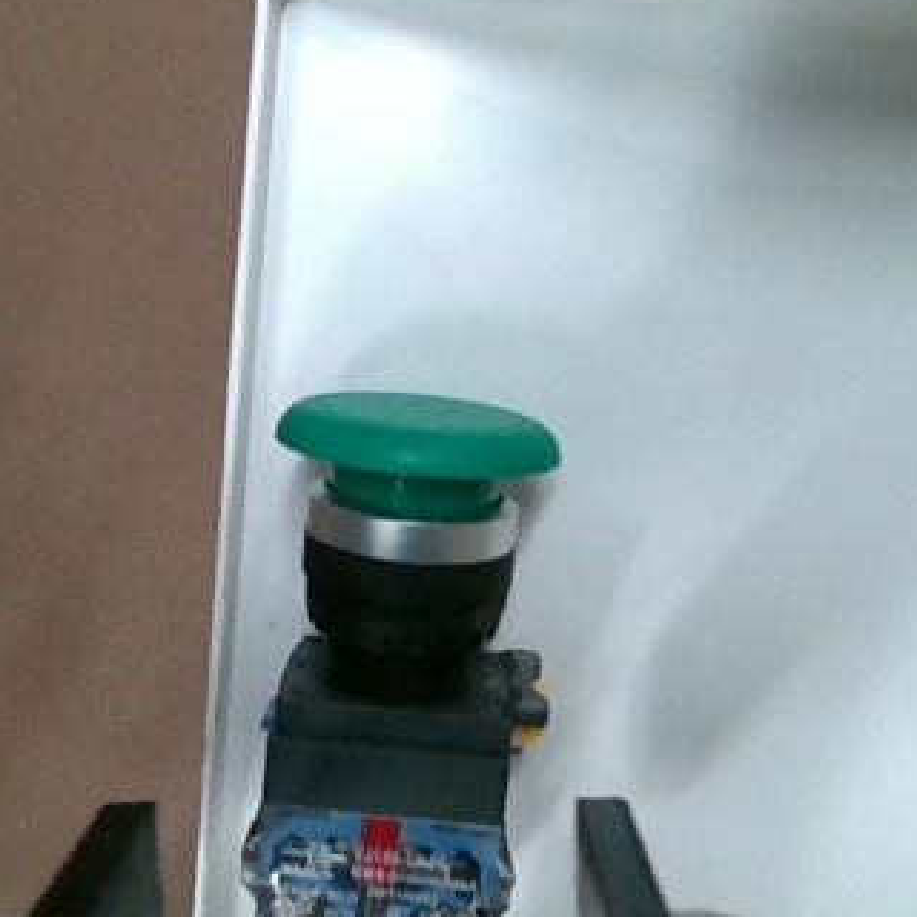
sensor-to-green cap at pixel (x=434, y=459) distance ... 15.2cm
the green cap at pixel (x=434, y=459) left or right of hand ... Right
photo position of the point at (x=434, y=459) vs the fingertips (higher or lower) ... Higher
